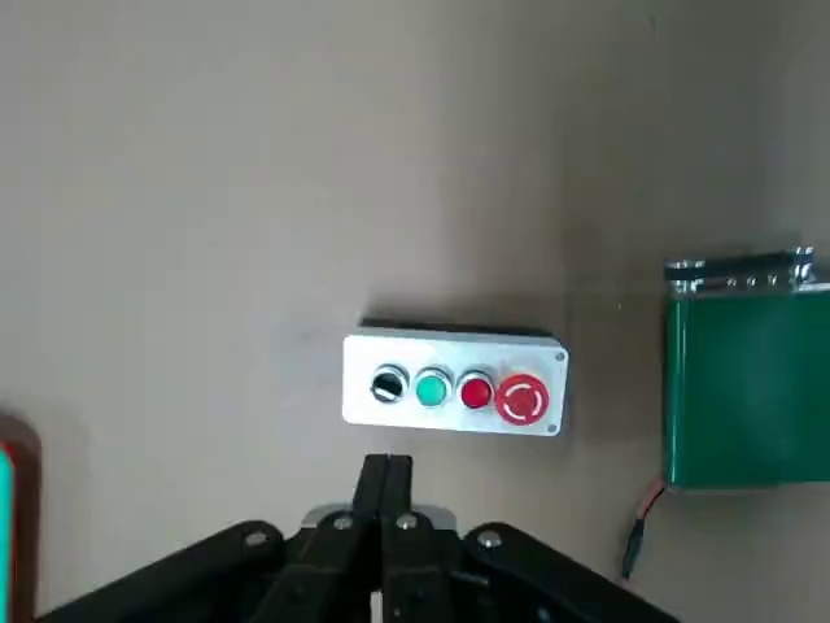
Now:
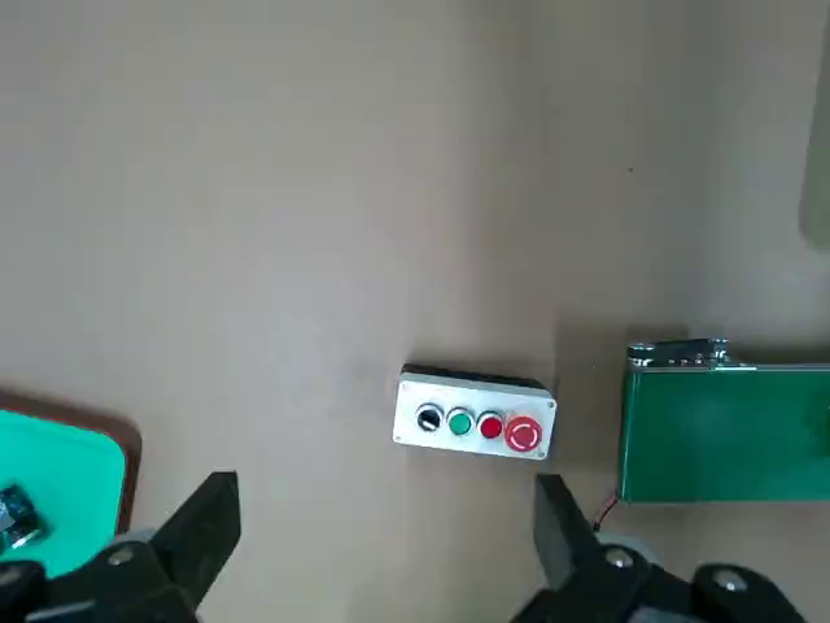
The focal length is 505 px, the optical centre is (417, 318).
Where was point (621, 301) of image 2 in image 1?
[651, 211]
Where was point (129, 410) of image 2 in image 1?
[18, 405]
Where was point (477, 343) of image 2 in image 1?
[456, 284]
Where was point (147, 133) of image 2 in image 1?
out of view
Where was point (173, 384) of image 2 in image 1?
[69, 368]
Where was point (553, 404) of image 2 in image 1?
[563, 355]
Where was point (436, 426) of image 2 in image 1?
[397, 395]
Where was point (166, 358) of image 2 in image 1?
[57, 335]
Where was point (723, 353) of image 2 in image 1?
[806, 269]
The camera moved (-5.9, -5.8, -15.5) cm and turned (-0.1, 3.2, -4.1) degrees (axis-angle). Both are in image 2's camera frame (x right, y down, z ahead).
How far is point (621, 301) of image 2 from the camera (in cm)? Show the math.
In image 1: (651, 211)
Lens distortion: small
Without the rotation = (651, 211) rotated by (0.1, -3.2, 4.1) degrees = (624, 228)
Shift in y = 228 - 301 = -73 px
Pixels from centre = 228 - 318 = -90 px
Depth = (focal length * move down - pixels from centre * move ahead) / shift = (505 * (-5.8) - (-90) * (-15.5)) / (-73) = (-2929 - 1395) / (-73) = -4324 / (-73) = 59.2 cm
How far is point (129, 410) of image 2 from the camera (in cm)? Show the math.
In image 1: (18, 405)
Lens distortion: small
Without the rotation = (18, 405) rotated by (0.1, -3.2, 4.1) degrees = (-35, 377)
Shift in x = -35 - 129 = -164 px
Pixels from centre = -35 - 417 = -452 px
Depth = (focal length * move right - pixels from centre * move ahead) / shift = (505 * (-5.9) - (-452) * (-15.5)) / (-164) = (-2979.5 - 7006) / (-164) = -9985.5 / (-164) = 60.9 cm
